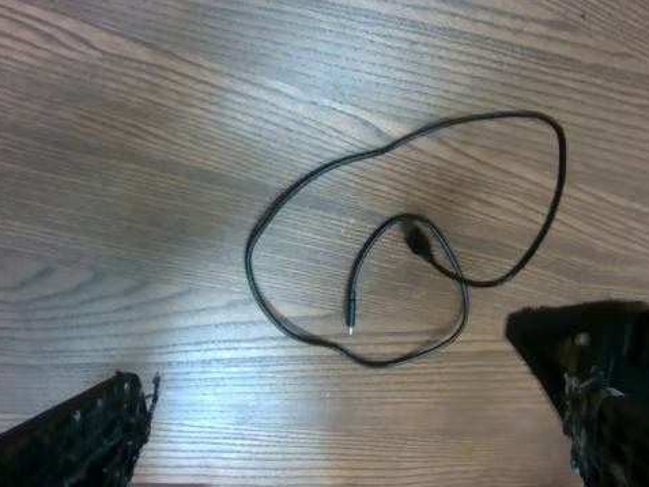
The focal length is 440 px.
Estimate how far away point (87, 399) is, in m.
0.079
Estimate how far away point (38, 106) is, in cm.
27.7
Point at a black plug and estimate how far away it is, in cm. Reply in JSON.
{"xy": [415, 237], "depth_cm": 37.6}
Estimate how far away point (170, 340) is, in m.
0.345
